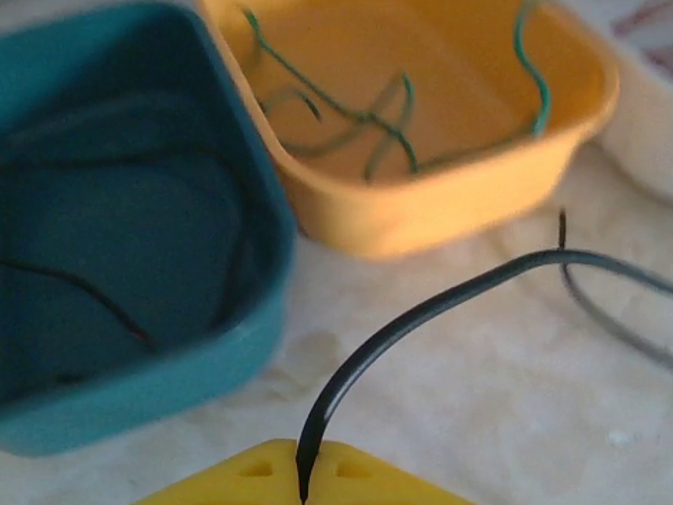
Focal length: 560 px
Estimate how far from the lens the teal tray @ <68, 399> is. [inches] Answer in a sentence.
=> The depth of the teal tray @ <68, 399> is 6.7 inches.
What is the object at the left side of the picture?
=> It is a teal container with rounded corners and dark wires inside it.
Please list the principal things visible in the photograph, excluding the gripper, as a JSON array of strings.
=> ["teal container", "yellow-orange container", "green wires", "dark wires", "pale marbled surface"]
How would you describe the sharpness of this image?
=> The image is rather soft and grainy, with the background noticeably blurred.
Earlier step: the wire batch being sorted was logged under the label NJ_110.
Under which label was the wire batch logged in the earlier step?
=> NJ_110
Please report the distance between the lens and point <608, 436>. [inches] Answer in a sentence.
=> The distance from the camera to point <608, 436> comes out to 8.8 inches.
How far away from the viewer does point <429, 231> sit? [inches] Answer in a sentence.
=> From the viewpoint of this photo, point <429, 231> is 10.2 inches away.
